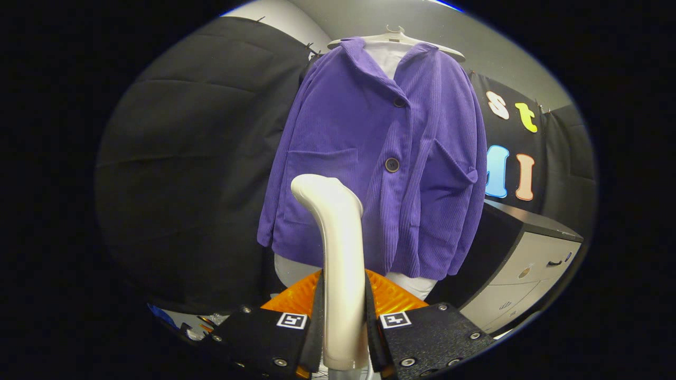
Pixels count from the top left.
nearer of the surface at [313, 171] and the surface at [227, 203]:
The surface at [313, 171].
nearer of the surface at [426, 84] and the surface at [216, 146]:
The surface at [426, 84].
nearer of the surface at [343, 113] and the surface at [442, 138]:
The surface at [442, 138].
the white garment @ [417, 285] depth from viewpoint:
251 millimetres.
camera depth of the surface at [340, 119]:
269 millimetres.
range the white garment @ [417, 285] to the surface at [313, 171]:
293 millimetres.
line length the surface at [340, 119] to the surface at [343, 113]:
13 millimetres.
